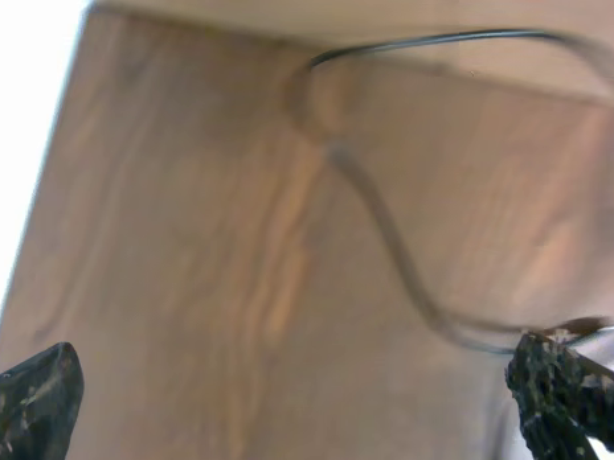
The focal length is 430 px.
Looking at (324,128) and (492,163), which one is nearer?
(492,163)

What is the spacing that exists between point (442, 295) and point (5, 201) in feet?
1.621

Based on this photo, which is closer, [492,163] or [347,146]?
[492,163]

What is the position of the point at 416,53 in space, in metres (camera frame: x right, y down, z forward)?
(0.090, -0.147, 0.361)

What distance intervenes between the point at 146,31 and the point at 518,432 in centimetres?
52.2

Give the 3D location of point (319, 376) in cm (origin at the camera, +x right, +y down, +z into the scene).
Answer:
(1.1, 12.9, 37.9)

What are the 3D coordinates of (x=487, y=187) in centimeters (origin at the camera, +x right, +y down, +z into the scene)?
(14.2, -3.4, 34.6)

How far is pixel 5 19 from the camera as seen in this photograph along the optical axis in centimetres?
43.1

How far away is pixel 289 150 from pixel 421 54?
0.139 m

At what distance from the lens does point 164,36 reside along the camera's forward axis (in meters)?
0.458

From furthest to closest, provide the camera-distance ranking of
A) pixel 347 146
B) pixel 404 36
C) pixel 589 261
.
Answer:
pixel 347 146 > pixel 404 36 > pixel 589 261

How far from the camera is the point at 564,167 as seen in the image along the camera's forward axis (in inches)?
12.96

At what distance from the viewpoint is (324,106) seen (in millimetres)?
394

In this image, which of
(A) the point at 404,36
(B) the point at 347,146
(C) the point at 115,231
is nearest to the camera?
(A) the point at 404,36

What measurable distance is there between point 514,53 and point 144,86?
14.22 inches

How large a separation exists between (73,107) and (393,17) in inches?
14.95

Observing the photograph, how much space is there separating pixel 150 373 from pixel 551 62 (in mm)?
450

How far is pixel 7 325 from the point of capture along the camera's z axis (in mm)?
506

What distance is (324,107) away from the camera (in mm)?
394

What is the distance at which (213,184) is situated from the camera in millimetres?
426

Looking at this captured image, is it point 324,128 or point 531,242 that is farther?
point 324,128

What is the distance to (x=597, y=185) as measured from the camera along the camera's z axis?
321 mm

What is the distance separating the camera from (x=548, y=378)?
3.12 inches
